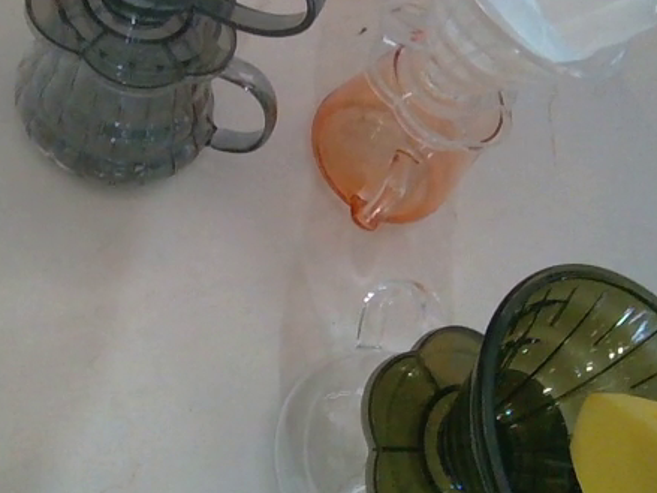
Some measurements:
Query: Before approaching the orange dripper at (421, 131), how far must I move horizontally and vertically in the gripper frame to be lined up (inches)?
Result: right by 3in and down by 1in
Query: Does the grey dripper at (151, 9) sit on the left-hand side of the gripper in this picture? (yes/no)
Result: yes
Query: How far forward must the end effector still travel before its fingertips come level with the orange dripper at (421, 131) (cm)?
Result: about 22cm
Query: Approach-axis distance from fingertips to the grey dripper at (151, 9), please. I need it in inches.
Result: about 7in
